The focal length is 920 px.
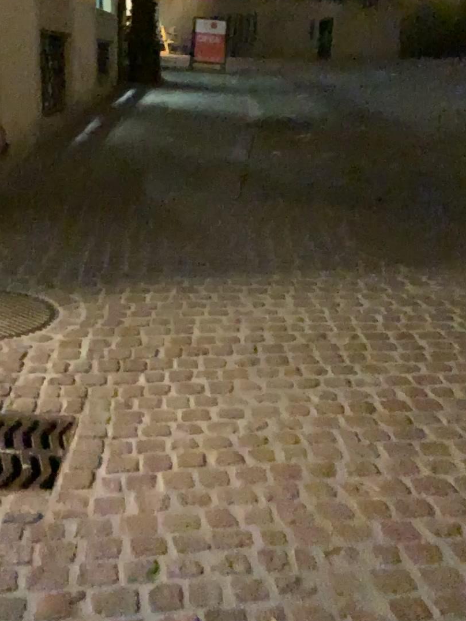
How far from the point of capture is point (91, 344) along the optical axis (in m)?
3.64

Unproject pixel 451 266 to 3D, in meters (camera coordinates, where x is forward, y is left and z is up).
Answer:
(4.62, -1.10, 0.22)

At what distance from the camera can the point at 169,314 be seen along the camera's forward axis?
395 centimetres

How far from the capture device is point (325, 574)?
221 centimetres

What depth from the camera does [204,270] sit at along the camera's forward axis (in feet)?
14.7

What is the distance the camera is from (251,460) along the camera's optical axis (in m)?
2.75

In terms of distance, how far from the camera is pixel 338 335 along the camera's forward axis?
3.74 m

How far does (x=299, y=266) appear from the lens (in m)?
4.56

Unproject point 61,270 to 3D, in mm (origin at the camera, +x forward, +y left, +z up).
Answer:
(4450, 829, 192)

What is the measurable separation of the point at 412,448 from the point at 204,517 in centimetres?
73

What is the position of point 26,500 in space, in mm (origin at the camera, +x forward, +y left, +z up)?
(2531, 552, -504)

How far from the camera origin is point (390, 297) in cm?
418

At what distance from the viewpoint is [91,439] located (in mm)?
2889
